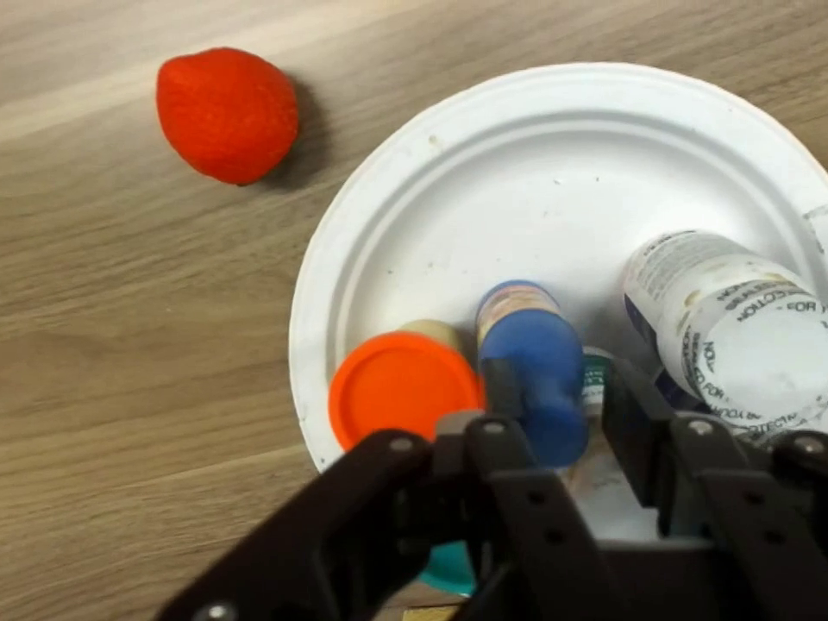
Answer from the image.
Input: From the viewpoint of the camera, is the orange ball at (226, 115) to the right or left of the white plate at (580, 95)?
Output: left
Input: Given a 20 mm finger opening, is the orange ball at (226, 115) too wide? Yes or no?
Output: yes
